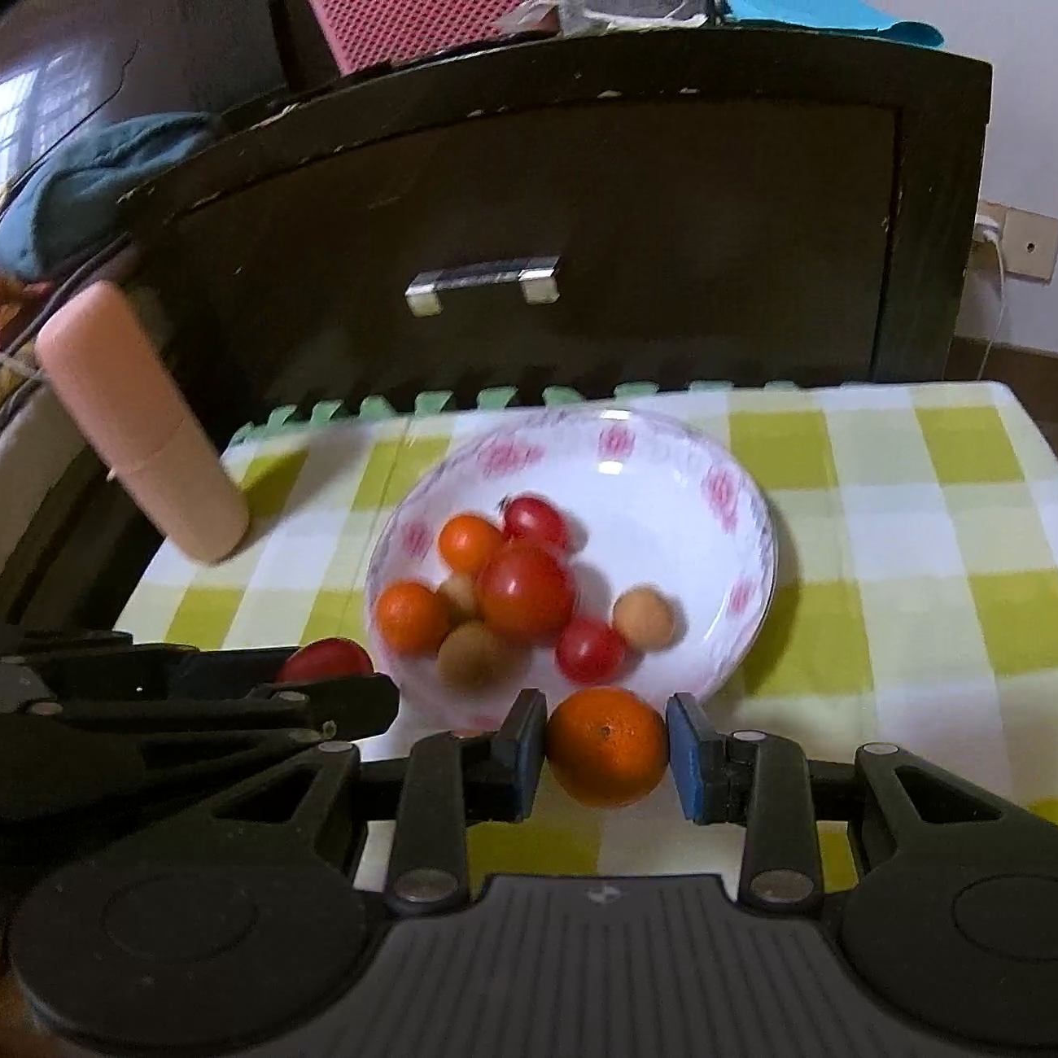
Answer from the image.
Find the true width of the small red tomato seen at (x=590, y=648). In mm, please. around 27 millimeters
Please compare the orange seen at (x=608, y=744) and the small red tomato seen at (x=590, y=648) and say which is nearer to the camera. the orange
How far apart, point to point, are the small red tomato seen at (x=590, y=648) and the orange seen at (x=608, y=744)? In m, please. around 0.11 meters
